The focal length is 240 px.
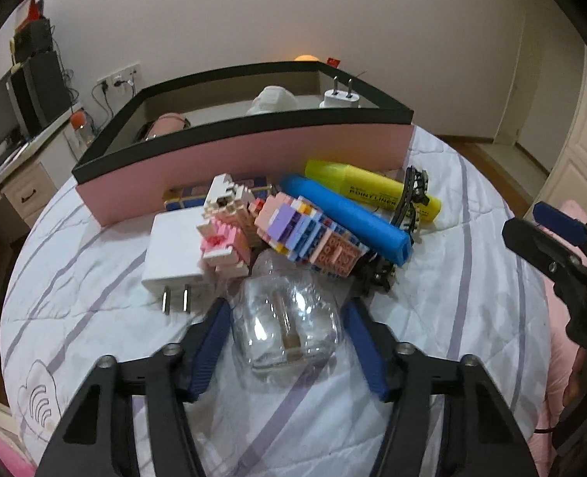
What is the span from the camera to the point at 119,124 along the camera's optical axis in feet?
0.63

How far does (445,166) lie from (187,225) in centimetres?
24.5

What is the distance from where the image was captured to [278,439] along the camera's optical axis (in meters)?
0.07

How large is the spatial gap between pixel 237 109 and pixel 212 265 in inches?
10.11

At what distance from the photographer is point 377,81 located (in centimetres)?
124.4

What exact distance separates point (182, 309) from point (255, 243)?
55 millimetres

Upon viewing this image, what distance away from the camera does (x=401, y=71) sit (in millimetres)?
1210

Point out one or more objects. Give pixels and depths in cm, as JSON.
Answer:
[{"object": "white plug", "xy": [340, 98], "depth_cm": 16.4}, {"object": "black hair clip", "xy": [412, 198], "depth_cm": 13.5}, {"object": "blue plastic tube", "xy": [350, 218], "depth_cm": 11.7}, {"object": "toy-brick figures", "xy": [284, 229], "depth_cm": 9.8}]

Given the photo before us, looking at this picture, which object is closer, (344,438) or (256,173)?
(344,438)

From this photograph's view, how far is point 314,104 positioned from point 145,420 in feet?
1.20

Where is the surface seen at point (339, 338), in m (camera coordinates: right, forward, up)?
(0.022, 0.106, -0.047)

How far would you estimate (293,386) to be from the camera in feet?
0.30

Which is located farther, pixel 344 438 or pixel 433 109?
pixel 433 109

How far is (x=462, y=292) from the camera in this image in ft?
0.39

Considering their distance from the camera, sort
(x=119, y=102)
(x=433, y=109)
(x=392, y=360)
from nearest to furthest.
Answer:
(x=392, y=360) → (x=119, y=102) → (x=433, y=109)

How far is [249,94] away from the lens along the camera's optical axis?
1.007 feet

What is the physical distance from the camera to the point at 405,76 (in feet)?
4.10

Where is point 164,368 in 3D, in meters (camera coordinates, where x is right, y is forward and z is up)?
(-0.042, 0.062, -0.043)
